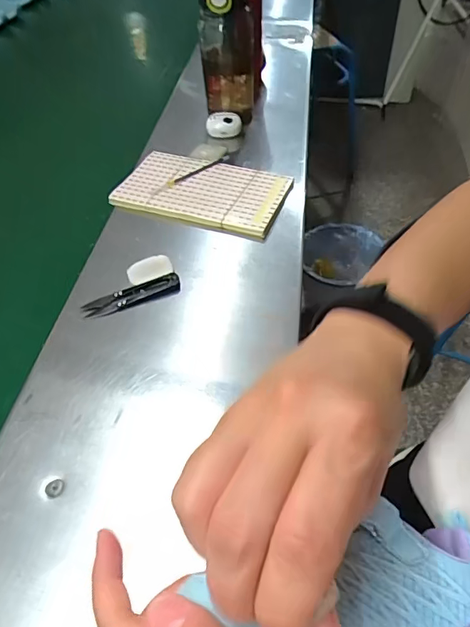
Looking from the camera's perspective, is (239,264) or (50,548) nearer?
(50,548)

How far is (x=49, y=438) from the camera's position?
36.0 cm

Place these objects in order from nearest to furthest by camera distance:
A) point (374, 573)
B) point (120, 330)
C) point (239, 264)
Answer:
point (374, 573)
point (120, 330)
point (239, 264)

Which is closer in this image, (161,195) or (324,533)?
(324,533)

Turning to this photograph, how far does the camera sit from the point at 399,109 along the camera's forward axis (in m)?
2.19

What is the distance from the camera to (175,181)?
1.896 feet

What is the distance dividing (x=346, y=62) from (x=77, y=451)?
1709mm

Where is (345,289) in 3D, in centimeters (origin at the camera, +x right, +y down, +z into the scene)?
(28.8, -6.3, 114.6)

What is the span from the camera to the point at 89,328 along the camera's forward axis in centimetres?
43.2

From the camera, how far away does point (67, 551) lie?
30.2cm

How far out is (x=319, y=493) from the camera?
13.1 cm

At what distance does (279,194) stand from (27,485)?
0.41m

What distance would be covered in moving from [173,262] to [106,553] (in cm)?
34.0

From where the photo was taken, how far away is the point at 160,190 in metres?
0.57

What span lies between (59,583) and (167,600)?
0.18 meters

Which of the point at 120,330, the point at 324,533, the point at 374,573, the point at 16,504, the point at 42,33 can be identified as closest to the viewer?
the point at 324,533

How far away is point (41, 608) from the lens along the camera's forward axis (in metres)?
0.28

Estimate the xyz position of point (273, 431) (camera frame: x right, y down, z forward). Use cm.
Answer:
(1.3, 3.8, 14.3)

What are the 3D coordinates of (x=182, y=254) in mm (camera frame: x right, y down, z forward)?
(-59, -67, 499)

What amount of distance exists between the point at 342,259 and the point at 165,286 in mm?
909

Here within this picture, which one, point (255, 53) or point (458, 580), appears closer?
point (458, 580)

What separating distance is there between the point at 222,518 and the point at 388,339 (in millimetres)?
121

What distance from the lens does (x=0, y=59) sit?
3.650 feet
